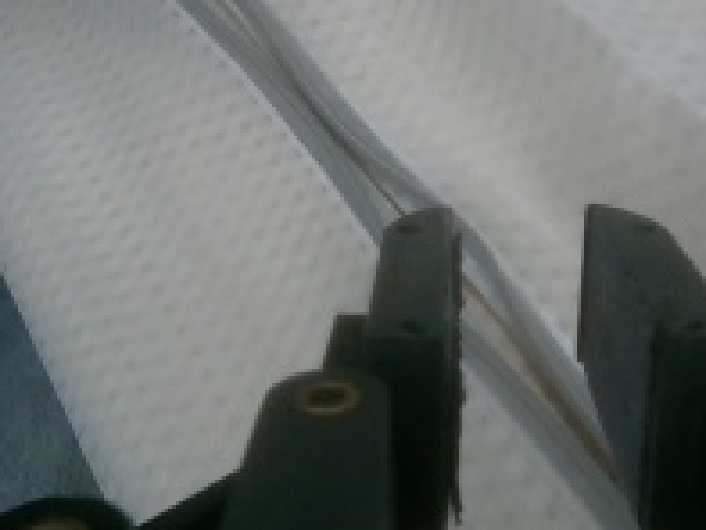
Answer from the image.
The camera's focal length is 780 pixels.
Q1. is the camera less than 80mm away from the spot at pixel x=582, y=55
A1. no

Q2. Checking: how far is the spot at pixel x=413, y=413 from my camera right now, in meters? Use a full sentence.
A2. From the viewpoint of this photo, the spot at pixel x=413, y=413 is 0.078m away.

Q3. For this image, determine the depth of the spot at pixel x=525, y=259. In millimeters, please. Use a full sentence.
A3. In camera coordinates, the spot at pixel x=525, y=259 has a depth of 169mm.

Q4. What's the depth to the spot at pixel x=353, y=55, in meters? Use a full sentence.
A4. Measured from the camera, the spot at pixel x=353, y=55 is 0.198m away.

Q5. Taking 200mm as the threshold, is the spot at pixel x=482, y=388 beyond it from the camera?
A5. no

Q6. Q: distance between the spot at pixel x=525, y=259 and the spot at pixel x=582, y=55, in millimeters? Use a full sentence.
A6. In the real scene, the spot at pixel x=525, y=259 and the spot at pixel x=582, y=55 are separated by 51mm, point to point.

